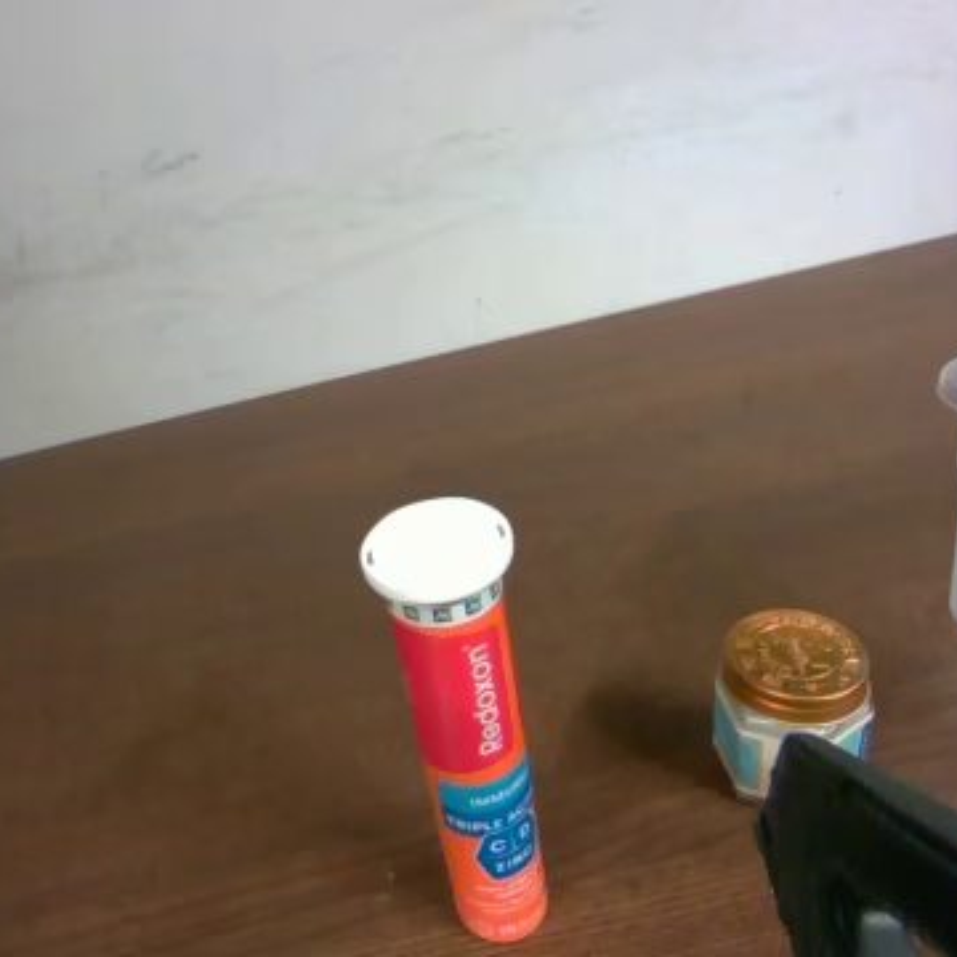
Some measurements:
Does a 20 mm opening suffice to grasp the white cap across its width?
No

